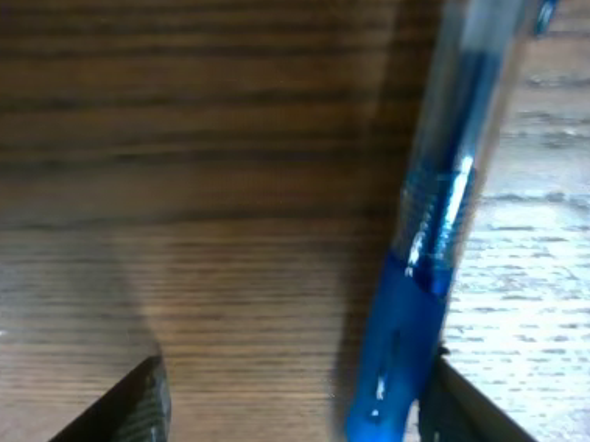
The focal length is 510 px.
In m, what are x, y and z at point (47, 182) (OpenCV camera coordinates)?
(-0.039, -0.006, 0.080)

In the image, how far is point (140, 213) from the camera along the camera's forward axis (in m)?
0.082

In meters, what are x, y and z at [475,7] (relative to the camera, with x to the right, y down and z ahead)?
(0.023, -0.028, 0.064)

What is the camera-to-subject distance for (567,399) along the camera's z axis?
9.8 centimetres

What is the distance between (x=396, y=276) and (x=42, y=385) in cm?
7.4

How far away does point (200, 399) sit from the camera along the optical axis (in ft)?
0.337

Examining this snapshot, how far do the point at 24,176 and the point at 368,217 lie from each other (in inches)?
2.17

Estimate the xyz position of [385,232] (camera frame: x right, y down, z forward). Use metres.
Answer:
(0.015, 0.002, 0.082)

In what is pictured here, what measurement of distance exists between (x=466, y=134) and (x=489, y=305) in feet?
0.110

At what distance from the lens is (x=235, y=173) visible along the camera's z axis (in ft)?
0.256

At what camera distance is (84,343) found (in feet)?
0.317

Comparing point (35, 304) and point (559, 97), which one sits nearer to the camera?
point (559, 97)

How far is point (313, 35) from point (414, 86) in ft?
0.052

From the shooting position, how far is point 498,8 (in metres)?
0.063

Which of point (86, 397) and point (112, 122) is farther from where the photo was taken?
point (86, 397)

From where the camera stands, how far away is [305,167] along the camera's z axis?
7.7 cm

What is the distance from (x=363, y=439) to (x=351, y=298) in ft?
0.090

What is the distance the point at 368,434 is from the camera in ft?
0.306

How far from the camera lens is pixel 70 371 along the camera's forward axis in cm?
10.1

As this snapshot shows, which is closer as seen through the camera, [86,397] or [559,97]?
[559,97]
